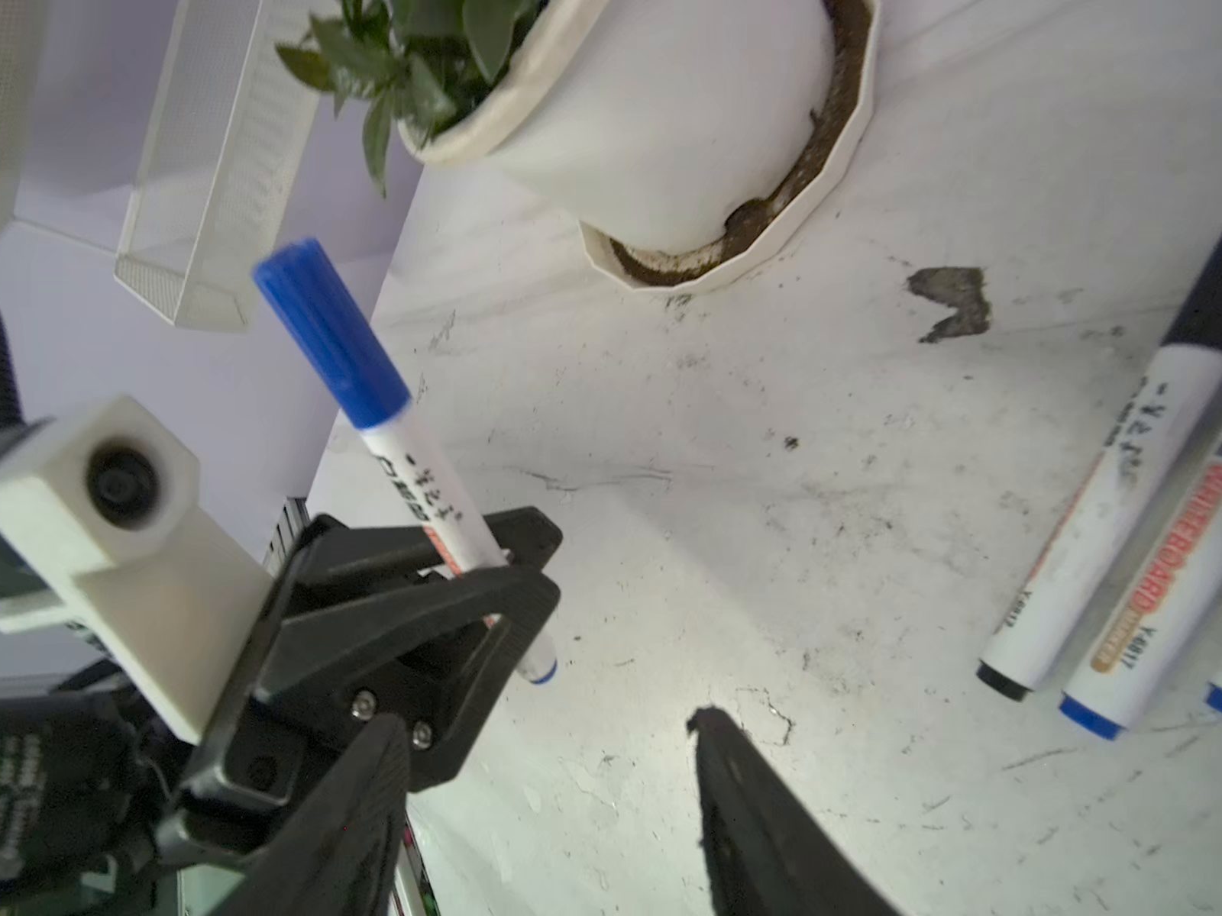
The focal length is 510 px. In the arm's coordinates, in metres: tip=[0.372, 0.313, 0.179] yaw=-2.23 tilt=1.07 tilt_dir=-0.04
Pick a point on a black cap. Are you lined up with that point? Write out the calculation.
Black cap: at (987, 672)
Spot straight below the gripper: (835, 680)
Gap right in the image ≈ 0.048 m
Gap up in the image ≈ 0.005 m
Image right, in the arm's axes = (cos(yaw), sin(yaw)) = (cos(-2.23), sin(-2.23)) = (-0.612, -0.790)
Image up, in the arm's axes = (-sin(yaw), cos(yaw)) = (0.790, -0.612)
Move = gap right × image right + gap up × image up = 0.048 × (-0.612, -0.790) + 0.005 × (0.790, -0.612) = (-0.025, -0.041) m
Goal = tip + move = (0.372, 0.313) + (-0.025, -0.041) = (0.347, 0.272) m
Length of the move = √((-0.025)² + (-0.041)²) = 0.048 m
Lined up (within 0.02 m)? 0.048 ≥ 0.02, so no
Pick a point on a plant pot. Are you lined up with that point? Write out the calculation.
Plant pot: at (651, 109)
Spot straight below the gripper: (835, 680)
Gap right in the image ≈ 0.009 m, ignoring height (the point only appears left of the landing spot because of the viewpoint)
Gap up in the image ≈ 0.174 m
Image right, in the arm's axes = (cos(yaw), sin(yaw)) = (cos(-2.23), sin(-2.23)) = (-0.612, -0.790)
Image up, in the arm's axes = (-sin(yaw), cos(yaw)) = (0.790, -0.612)
Move = gap right × image right + gap up × image up = 0.009 × (-0.612, -0.790) + 0.174 × (0.790, -0.612) = (0.132, -0.114) m
Goal = tip + move = (0.372, 0.313) + (0.132, -0.114) = (0.504, 0.199) m
Length of the move = √(0.132² + (-0.114)²) = 0.174 m
Lined up (within 0.02 m)? 0.174 ≥ 0.02, so no
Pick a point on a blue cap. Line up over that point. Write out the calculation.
Blue cap: at (299, 281)
Spot straight below the gripper: (835, 680)
Gap right in the image ≈ -0.010 m
Gap up in the image ≈ 0.073 m
Image right, in the arm's axes = (cos(yaw), sin(yaw)) = (cos(-2.23), sin(-2.23)) = (-0.612, -0.790)
Image up, in the arm's axes = (-sin(yaw), cos(yaw)) = (0.790, -0.612)
Move = gap right × image right + gap up × image up = -0.010 × (-0.612, -0.790) + 0.073 × (0.790, -0.612) = (0.064, -0.037) m
Goal = tip + move = (0.372, 0.313) + (0.064, -0.037) = (0.436, 0.276) m
Length of the move = √(0.064² + (-0.037)²) = 0.074 m
Lined up to begin with (within 0.02 m)? 0.074 ≥ 0.02, so no
